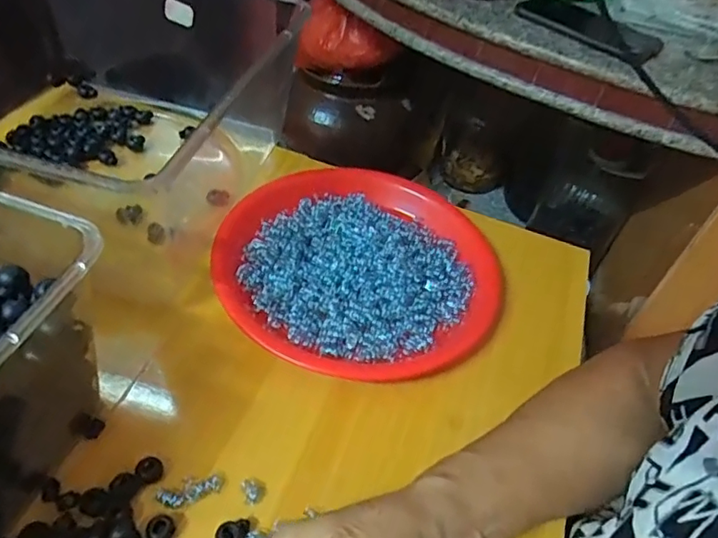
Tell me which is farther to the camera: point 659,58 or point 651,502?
point 659,58

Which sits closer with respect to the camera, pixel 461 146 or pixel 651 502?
pixel 651 502

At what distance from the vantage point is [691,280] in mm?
719

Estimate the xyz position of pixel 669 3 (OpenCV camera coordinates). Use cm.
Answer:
(39.2, -33.6, 70.6)

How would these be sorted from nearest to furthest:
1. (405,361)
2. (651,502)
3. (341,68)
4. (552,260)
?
(651,502)
(405,361)
(552,260)
(341,68)

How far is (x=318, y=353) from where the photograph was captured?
399 mm

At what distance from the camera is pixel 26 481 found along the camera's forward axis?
32.5cm

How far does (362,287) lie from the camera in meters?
0.437

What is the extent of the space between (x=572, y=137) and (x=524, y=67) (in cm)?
53.9

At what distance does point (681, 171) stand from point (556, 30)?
44.4cm

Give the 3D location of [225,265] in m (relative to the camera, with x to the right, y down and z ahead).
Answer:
(-0.104, -0.003, 0.433)

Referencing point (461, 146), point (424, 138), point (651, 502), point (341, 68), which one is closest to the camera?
point (651, 502)

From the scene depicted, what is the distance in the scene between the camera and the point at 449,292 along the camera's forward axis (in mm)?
454

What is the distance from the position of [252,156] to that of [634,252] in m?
0.665

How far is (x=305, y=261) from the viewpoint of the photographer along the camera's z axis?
452mm

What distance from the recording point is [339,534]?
249mm

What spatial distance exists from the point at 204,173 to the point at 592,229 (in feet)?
2.862

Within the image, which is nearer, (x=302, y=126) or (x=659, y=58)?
(x=659, y=58)

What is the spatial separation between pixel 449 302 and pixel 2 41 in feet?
2.024

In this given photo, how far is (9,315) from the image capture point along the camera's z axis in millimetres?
286

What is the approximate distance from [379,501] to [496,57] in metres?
0.563

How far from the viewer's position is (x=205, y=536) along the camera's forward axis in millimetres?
322

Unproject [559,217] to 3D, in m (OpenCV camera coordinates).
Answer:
(0.417, -0.108, 1.159)
